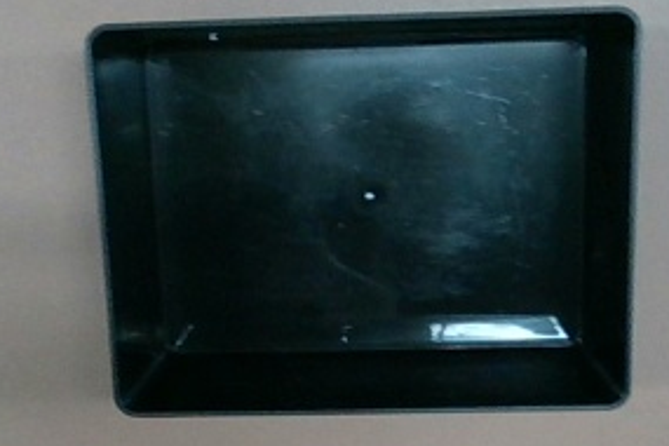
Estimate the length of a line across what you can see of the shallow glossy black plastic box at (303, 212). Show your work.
Actual size ~ 33.2 cm
Endpoints: (102, 216), (630, 207)
Apparent size = sqrt((630 - 102)**2 + (216 - 207)**2) = 528 px
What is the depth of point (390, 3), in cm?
61.4
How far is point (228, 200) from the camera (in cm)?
64.8
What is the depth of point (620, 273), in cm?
57.6
